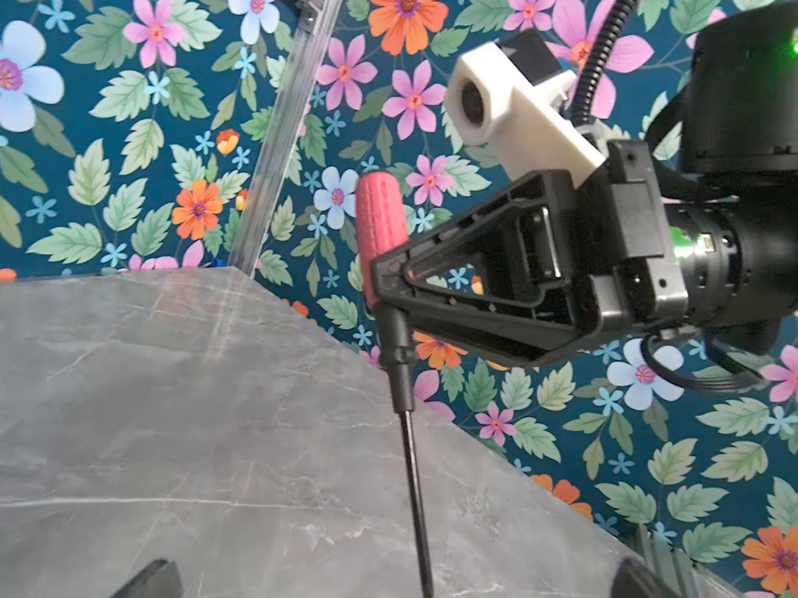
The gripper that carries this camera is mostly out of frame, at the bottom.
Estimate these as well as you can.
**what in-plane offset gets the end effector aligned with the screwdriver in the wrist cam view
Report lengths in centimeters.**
0.9 left and 4.9 up

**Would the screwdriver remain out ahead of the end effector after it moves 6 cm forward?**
yes

